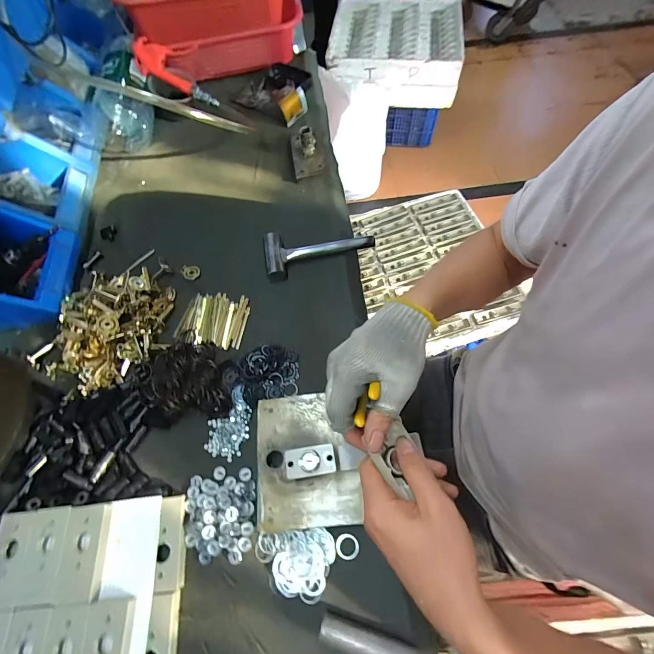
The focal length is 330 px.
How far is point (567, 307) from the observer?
29.4 centimetres

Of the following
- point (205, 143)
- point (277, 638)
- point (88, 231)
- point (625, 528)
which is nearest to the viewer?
point (625, 528)

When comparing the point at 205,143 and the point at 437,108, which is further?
the point at 437,108

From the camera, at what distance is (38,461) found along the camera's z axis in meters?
0.43

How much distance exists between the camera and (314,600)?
35.8 centimetres

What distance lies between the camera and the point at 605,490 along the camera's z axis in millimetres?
268

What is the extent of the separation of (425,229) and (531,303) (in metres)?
0.74

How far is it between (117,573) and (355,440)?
312 mm

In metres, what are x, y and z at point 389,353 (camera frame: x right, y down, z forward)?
(0.056, 0.024, 0.300)

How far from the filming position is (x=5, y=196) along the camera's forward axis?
56.0 cm

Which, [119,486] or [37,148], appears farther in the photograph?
[37,148]

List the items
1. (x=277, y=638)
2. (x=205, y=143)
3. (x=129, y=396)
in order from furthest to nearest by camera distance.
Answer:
(x=205, y=143)
(x=129, y=396)
(x=277, y=638)

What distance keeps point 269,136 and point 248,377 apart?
0.51 metres

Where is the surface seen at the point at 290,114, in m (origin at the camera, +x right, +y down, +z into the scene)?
(-0.074, -0.435, 0.685)

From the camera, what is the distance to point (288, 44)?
0.76 m

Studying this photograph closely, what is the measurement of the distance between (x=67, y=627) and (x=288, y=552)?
235mm

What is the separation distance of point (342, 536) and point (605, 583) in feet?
0.98

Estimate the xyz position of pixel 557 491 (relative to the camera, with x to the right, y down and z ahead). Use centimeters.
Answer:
(22.5, 16.1, 32.7)

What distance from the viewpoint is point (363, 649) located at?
32.3cm

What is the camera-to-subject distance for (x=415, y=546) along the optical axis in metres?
0.25

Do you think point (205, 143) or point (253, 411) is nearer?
point (253, 411)

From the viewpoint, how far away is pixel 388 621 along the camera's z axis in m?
0.34

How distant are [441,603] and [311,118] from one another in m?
0.78
